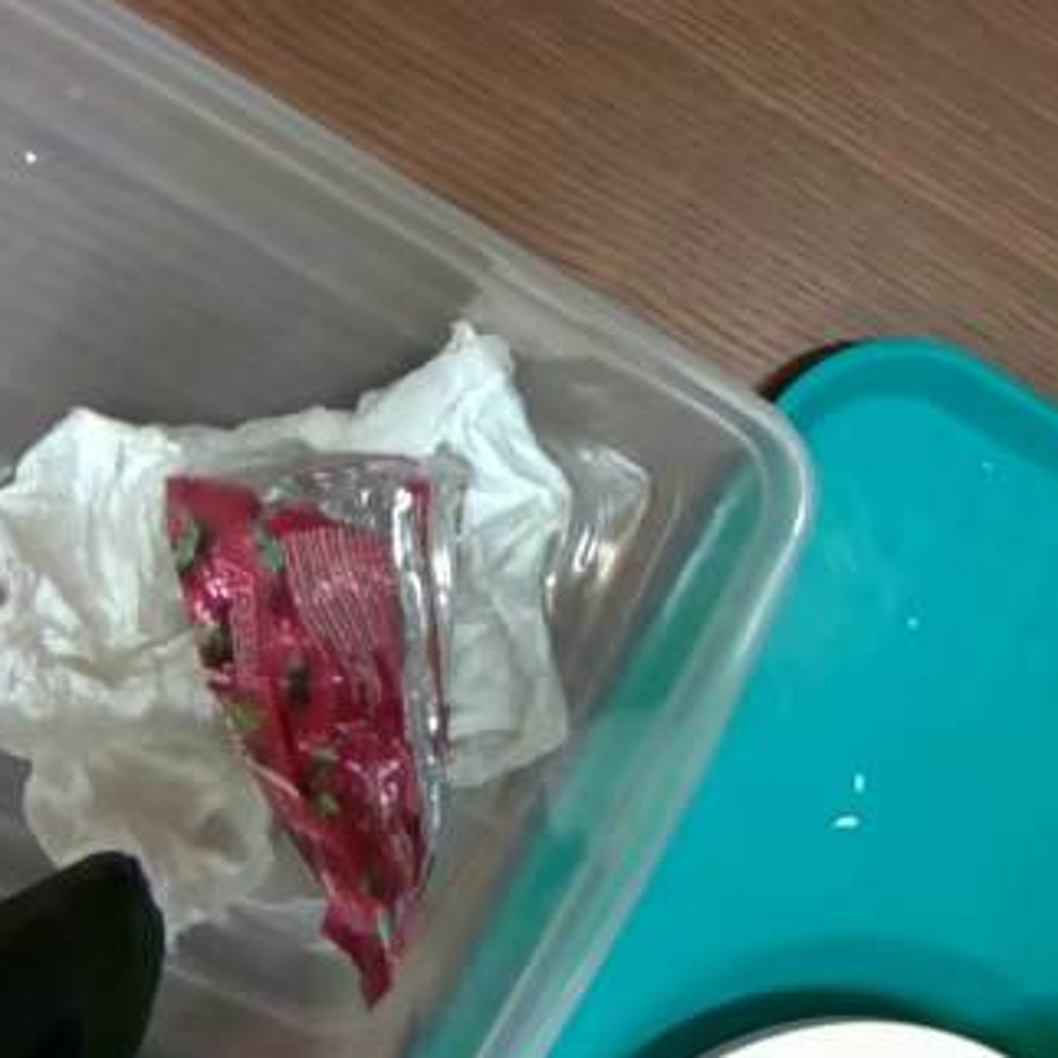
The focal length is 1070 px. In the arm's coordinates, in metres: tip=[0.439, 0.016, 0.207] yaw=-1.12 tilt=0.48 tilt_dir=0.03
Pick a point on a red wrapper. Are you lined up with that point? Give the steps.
Red wrapper: at (313, 553)
Going straight down, the gripper lands at: (522, 652)
Offset right in the picture ≈ -0.047 m
Offset up in the picture ≈ 0.026 m
Picture right, in the arm's axes = (cos(yaw), sin(yaw)) = (cos(-1.12), sin(-1.12)) = (0.436, -0.900)
Picture up, in the arm's axes = (-sin(yaw), cos(yaw)) = (0.900, 0.436)
Move = offset right × picture right + offset up × picture up = -0.047 × (0.436, -0.900) + 0.026 × (0.900, 0.436) = (0.003, 0.054) m
New position = tip + move = (0.439, 0.016) + (0.003, 0.054) = (0.442, 0.070) m
Distance to move = √(0.003² + 0.054²) = 0.054 m
Lined up (within 0.02 m)? 0.054 ≥ 0.02, so no
